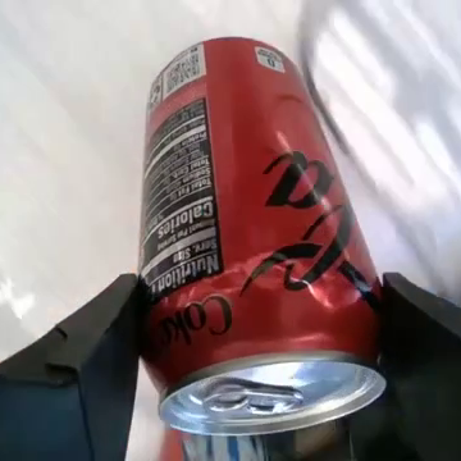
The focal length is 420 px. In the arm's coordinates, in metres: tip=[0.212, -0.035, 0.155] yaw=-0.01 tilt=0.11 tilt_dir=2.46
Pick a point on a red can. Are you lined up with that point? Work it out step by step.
Red can: at (251, 256)
Spot straight below the gripper: (269, 298)
Error right in the picture ≈ -0.004 m
Error up in the picture ≈ 0.017 m
Picture right, in the arm's axes = (cos(yaw), sin(yaw)) = (cos(-0.01), sin(-0.01)) = (1.000, -0.010)
Picture up, in the arm's axes = (-sin(yaw), cos(yaw)) = (0.010, 1.000)
Move = error right × picture right + error up × picture up = -0.004 × (1.000, -0.010) + 0.017 × (0.010, 1.000) = (-0.004, 0.017) m
Goal = tip + move = (0.212, -0.035) + (-0.004, 0.017) = (0.208, -0.018) m
Distance to move = √((-0.004)² + 0.017²) = 0.017 m
Lined up (within 0.02 m)? 0.017 < 0.02, so yes
